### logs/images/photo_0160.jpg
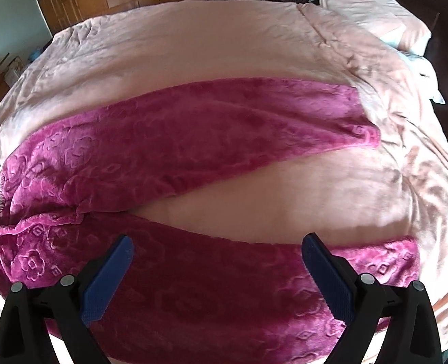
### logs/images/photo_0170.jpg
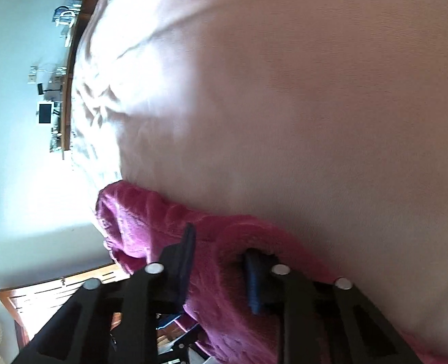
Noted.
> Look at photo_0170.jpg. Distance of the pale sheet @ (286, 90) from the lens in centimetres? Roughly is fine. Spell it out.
twelve centimetres
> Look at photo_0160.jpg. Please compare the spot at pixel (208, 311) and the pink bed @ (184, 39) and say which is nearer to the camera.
the spot at pixel (208, 311)
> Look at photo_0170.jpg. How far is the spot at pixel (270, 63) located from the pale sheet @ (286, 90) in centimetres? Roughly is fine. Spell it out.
two centimetres
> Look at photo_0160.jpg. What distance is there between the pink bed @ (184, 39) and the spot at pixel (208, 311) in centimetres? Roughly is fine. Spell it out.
eighty centimetres
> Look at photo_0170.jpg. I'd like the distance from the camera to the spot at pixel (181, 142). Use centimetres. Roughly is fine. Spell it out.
twenty centimetres
